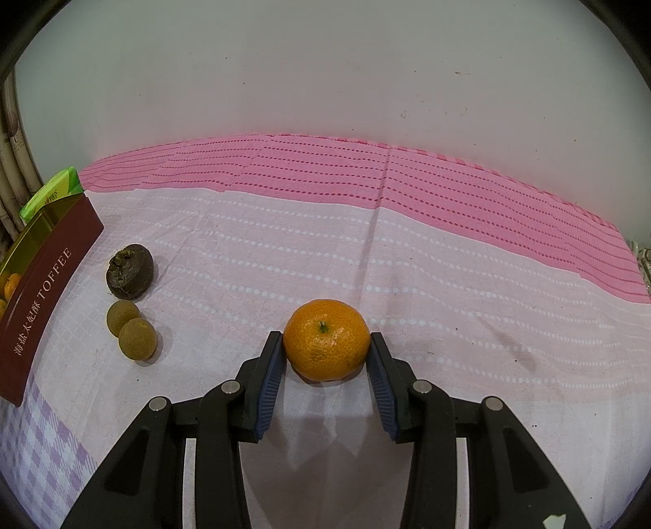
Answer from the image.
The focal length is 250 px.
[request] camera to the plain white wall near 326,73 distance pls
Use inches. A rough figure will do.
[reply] 9 inches
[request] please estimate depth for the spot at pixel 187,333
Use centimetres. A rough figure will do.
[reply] 13 centimetres
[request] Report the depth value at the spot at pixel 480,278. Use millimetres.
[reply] 155 millimetres
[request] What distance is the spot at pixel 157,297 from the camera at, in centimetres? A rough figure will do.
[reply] 14 centimetres
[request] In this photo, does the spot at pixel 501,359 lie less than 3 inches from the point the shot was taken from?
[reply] no
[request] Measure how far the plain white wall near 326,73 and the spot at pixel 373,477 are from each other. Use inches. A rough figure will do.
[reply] 14 inches
